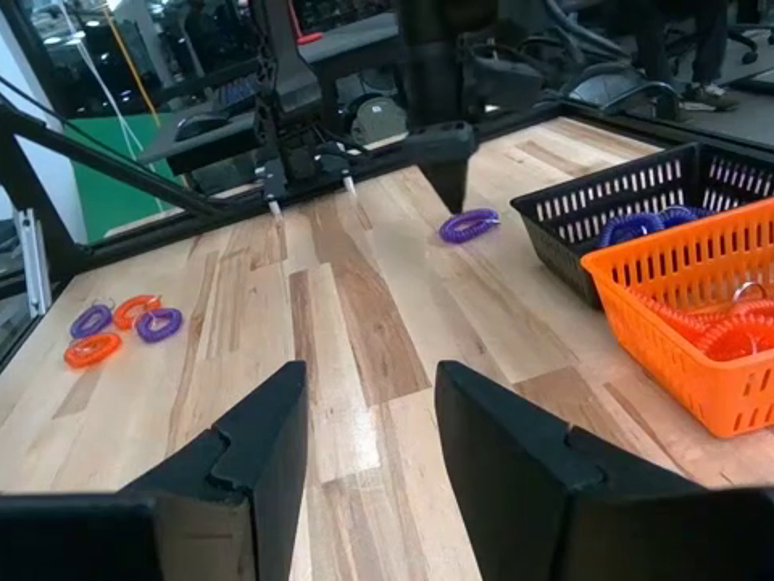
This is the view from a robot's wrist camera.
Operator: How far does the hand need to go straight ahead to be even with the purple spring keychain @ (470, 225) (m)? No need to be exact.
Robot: 0.40 m
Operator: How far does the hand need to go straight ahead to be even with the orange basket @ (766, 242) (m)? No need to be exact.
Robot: 0.20 m
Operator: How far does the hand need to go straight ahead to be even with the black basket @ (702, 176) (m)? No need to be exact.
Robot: 0.30 m
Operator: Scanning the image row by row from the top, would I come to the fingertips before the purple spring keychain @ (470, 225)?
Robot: no
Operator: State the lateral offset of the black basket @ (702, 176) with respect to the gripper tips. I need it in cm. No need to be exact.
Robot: right 27 cm
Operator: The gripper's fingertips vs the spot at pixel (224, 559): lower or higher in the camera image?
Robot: higher
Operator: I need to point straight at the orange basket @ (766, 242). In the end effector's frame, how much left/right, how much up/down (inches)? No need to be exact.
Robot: right 10 in and down 1 in
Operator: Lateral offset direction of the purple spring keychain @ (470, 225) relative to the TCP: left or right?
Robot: right
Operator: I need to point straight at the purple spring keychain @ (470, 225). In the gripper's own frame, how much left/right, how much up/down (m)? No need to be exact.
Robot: right 0.12 m and down 0.06 m
